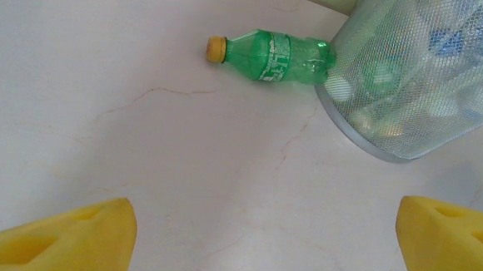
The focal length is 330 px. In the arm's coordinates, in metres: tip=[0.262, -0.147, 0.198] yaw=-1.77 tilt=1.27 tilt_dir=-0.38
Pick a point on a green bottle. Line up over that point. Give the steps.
Green bottle: at (262, 55)
Going straight down, the gripper lands: below the picture
Offset right in the picture ≈ 0.071 m
Offset up in the picture ≈ 0.253 m
Picture right, in the arm's axes = (cos(yaw), sin(yaw)) = (cos(-1.77), sin(-1.77)) = (-0.198, -0.980)
Picture up, in the arm's axes = (-sin(yaw), cos(yaw)) = (0.980, -0.198)
Move = offset right × picture right + offset up × picture up = 0.071 × (-0.198, -0.980) + 0.253 × (0.980, -0.198) = (0.234, -0.120) m
Target = tip + move = (0.262, -0.147) + (0.234, -0.120) = (0.496, -0.267) m
Distance to move = √(0.234² + (-0.120)²) = 0.263 m
Lined up to begin with (within 0.02 m)? 0.263 ≥ 0.02, so no
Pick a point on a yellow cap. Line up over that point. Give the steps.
Yellow cap: at (216, 49)
Going straight down, the gripper lands: below the picture
Offset right in the picture ≈ 0.022 m
Offset up in the picture ≈ 0.258 m
Picture right, in the arm's axes = (cos(yaw), sin(yaw)) = (cos(-1.77), sin(-1.77)) = (-0.198, -0.980)
Picture up, in the arm's axes = (-sin(yaw), cos(yaw)) = (0.980, -0.198)
Move = offset right × picture right + offset up × picture up = 0.022 × (-0.198, -0.980) + 0.258 × (0.980, -0.198) = (0.248, -0.073) m
Target = tip + move = (0.262, -0.147) + (0.248, -0.073) = (0.510, -0.220) m
Distance to move = √(0.248² + (-0.073)²) = 0.259 m
Lined up to begin with (within 0.02 m)? 0.259 ≥ 0.02, so no
